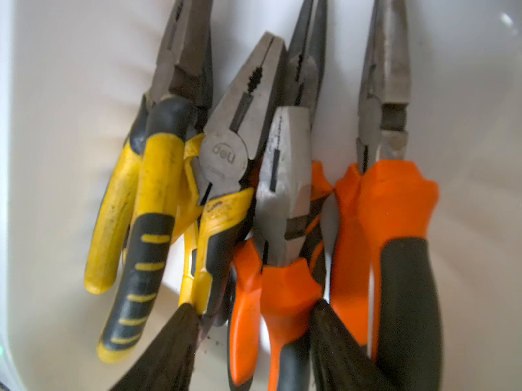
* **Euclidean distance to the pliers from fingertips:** 60mm
